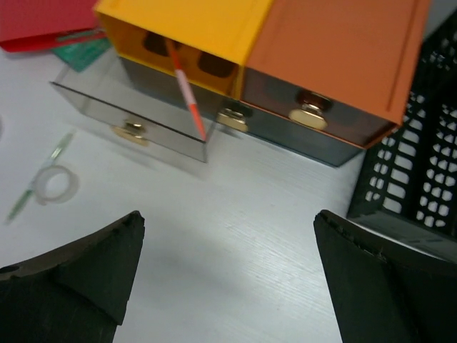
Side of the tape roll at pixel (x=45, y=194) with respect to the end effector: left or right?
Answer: Should be left.
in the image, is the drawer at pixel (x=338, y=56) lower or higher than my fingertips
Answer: The drawer at pixel (x=338, y=56) is higher in the image.
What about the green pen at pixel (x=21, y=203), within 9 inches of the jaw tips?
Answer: nope
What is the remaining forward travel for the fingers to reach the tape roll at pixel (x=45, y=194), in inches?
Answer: About 6.0 inches, forward only.
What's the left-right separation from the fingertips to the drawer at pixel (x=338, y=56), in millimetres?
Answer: Roughly 111 millimetres to the right.
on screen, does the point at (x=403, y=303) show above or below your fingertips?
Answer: In the photo, the point at (x=403, y=303) is below the fingertips.
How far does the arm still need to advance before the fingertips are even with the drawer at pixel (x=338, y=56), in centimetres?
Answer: It's 19.1 centimetres.
